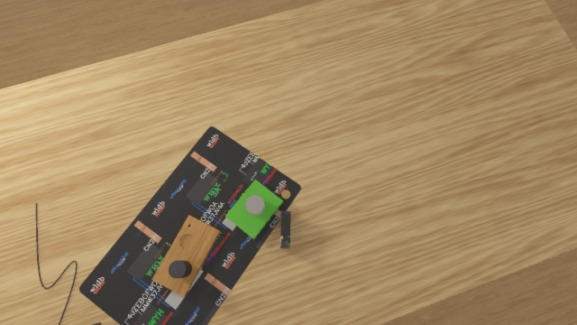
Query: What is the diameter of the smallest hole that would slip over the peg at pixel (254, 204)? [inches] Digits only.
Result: 2
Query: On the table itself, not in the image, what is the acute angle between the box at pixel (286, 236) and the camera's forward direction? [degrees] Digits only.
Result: 3
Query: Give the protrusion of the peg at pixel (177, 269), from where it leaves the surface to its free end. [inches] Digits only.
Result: 2
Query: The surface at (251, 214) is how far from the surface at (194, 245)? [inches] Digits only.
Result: 6
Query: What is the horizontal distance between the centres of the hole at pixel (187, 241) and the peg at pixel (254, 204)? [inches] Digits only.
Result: 7
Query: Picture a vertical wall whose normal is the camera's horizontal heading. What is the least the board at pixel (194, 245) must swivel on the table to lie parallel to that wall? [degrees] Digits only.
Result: 64
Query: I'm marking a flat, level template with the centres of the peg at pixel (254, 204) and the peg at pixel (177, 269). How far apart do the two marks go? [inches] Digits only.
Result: 9
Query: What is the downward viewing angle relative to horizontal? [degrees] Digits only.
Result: 74
